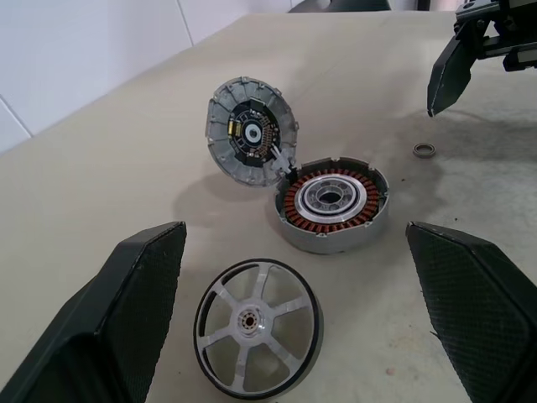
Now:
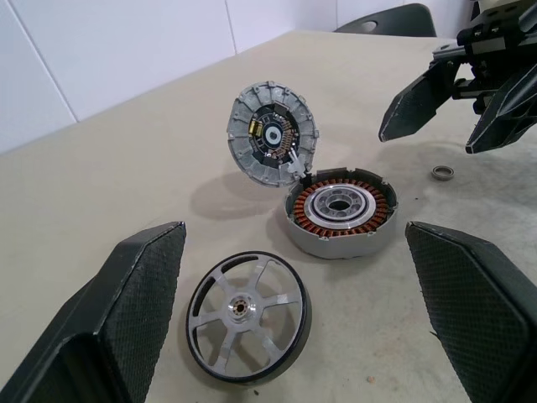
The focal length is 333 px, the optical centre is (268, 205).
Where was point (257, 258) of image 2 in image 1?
[257, 265]
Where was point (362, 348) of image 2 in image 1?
[376, 340]
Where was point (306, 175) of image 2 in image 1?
[291, 170]
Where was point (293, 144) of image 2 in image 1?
[274, 140]
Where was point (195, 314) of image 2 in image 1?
[201, 333]
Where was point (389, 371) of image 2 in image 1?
[407, 360]
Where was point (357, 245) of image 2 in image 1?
[354, 237]
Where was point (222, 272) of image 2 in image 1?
[223, 284]
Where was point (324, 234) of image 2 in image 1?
[320, 230]
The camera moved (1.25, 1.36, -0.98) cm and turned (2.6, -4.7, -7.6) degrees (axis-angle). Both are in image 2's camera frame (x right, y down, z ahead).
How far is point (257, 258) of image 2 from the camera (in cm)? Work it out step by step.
Match in image 1: (257, 265)
Lens distortion: small
Corrected for the turn = (257, 265) rotated by (-2.6, 4.7, 7.6) degrees = (275, 280)
Parallax in y = 280 - 258 = 22 px
Pixels from centre = 280 - 205 = 75 px
Depth = (focal length * move down - pixels from centre * move ahead) / parallax = (333 * 1.36 - 75 * (-0.98)) / 22 = (452.88 - (-73.5)) / 22 = 526.38 / 22 = 23.9 cm
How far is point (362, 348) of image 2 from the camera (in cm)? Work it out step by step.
Match in image 1: (376, 340)
Lens distortion: small
Corrected for the turn = (376, 340) rotated by (-2.6, 4.7, 7.6) degrees = (389, 378)
Parallax in y = 378 - 348 = 30 px
Pixels from centre = 378 - 205 = 173 px
Depth = (focal length * move down - pixels from centre * move ahead) / parallax = (333 * 1.36 - 173 * (-0.98)) / 30 = (452.88 - (-169.54)) / 30 = 622.42 / 30 = 20.7 cm
